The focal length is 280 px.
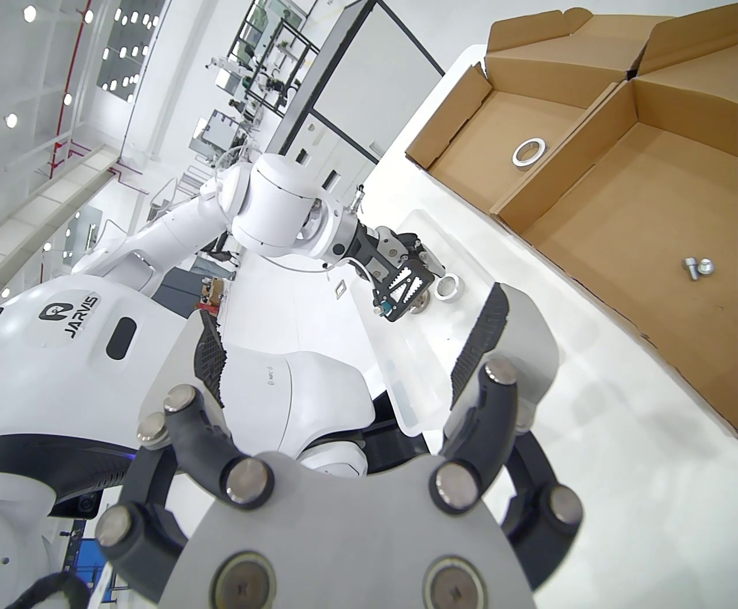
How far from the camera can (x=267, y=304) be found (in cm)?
342.7

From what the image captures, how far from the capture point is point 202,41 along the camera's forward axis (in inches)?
180.67

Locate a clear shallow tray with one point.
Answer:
[403, 376]

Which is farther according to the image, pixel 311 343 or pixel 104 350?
pixel 311 343

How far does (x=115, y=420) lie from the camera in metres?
0.317

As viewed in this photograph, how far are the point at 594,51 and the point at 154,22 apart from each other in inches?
271.92

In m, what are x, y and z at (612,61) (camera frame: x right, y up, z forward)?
(0.340, 0.301, 0.307)

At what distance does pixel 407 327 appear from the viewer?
0.523m

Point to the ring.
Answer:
(446, 287)

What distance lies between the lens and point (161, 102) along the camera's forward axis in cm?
504.3

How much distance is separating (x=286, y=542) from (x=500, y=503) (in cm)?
36.7

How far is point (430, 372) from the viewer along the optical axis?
0.448 m

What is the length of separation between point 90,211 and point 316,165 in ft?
22.220

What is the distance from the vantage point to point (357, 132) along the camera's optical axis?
98.0 centimetres

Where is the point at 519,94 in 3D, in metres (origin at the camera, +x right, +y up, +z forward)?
(0.315, 0.373, 0.481)

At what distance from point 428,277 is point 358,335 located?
1447 millimetres

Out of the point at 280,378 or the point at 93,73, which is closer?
the point at 280,378

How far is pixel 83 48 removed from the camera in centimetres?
415.0

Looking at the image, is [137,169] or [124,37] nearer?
[124,37]
